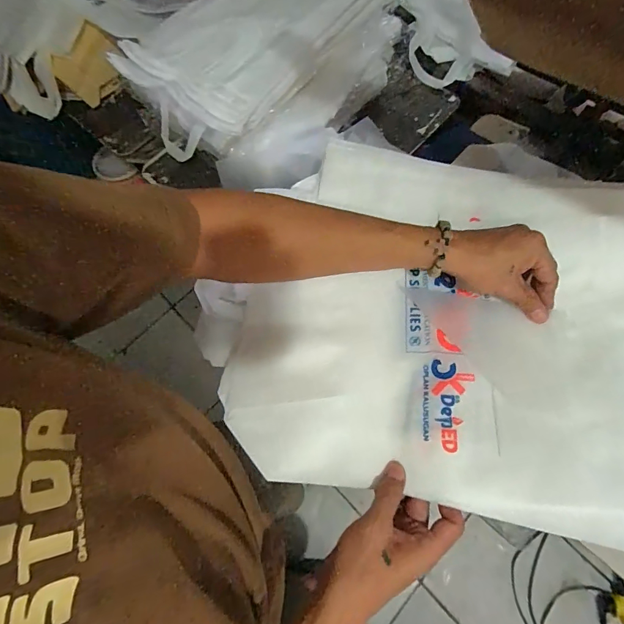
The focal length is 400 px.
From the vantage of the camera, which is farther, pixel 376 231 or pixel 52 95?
pixel 52 95

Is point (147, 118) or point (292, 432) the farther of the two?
point (147, 118)

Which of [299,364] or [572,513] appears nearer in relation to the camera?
[572,513]

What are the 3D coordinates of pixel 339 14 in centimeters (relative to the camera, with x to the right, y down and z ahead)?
(4.8, -49.5, 61.7)

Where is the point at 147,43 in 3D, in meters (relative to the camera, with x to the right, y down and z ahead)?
(-0.289, -0.480, 0.691)

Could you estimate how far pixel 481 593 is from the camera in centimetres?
112.6

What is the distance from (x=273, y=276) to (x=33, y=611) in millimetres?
270

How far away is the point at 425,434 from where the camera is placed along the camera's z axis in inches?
15.61

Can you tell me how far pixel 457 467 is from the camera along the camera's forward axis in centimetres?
37.9

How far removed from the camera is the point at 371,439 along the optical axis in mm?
403

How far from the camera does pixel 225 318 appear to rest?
1.635ft

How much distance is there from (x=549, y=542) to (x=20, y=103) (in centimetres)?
172.3

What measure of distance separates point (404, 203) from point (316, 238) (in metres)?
0.164

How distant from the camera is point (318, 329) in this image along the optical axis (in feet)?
1.481

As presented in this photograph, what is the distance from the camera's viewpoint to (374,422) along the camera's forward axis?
1.338 feet

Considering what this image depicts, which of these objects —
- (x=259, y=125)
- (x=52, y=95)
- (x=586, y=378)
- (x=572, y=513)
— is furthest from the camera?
(x=52, y=95)

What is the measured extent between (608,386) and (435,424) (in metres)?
0.171

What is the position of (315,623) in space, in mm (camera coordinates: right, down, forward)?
(5, 232, 329)

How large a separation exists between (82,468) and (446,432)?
29.9 cm

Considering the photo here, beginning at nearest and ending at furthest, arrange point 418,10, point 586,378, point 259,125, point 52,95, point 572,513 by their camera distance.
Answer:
point 572,513 < point 586,378 < point 259,125 < point 418,10 < point 52,95

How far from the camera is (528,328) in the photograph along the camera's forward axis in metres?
0.415

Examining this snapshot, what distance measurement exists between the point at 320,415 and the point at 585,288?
31.1cm

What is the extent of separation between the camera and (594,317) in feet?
1.323
